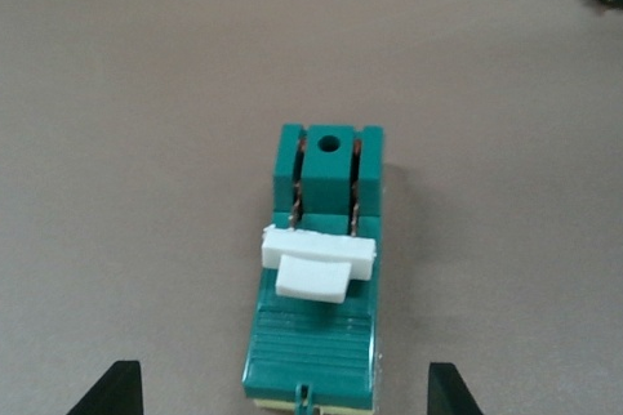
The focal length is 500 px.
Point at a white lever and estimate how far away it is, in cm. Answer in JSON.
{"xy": [319, 262], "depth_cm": 16.7}
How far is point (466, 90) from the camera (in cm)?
27.4
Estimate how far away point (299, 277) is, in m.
0.163
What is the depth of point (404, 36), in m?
0.305
